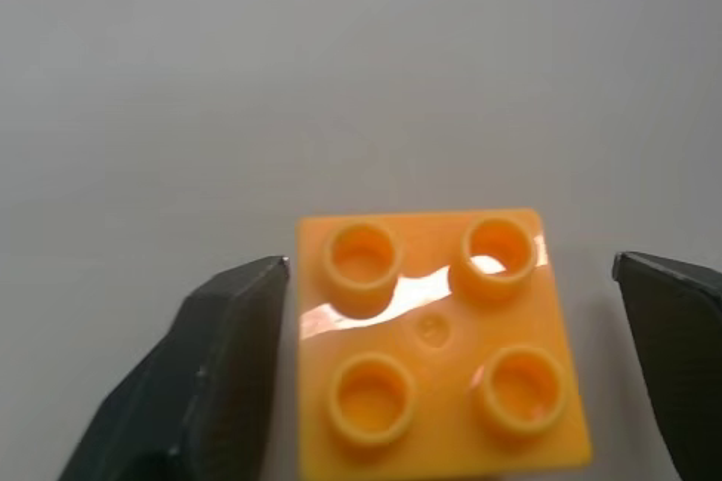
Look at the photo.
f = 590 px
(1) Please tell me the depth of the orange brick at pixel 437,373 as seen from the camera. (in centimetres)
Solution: 8 centimetres
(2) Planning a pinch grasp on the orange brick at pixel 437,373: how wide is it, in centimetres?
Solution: 4 centimetres
